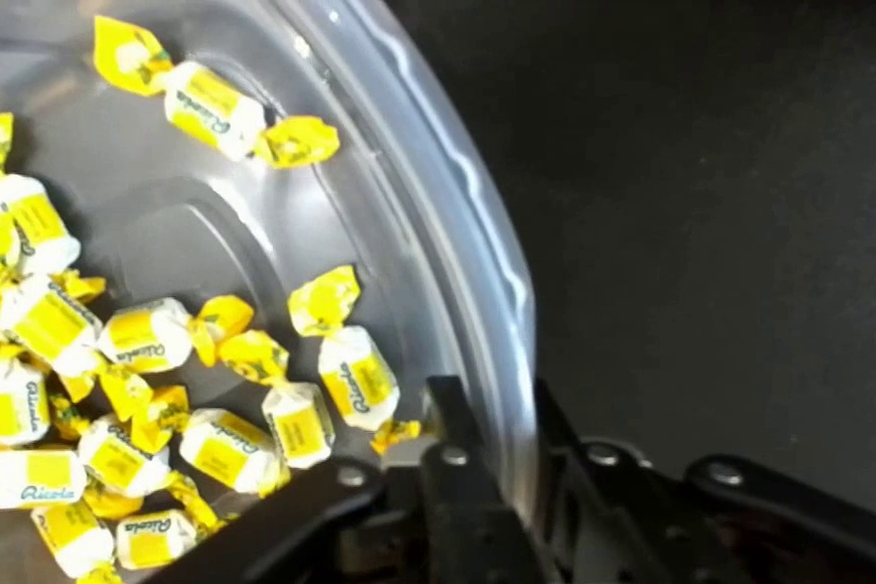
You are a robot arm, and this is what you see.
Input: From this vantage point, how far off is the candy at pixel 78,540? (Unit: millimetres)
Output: 214
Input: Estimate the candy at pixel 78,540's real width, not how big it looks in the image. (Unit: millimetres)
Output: 16
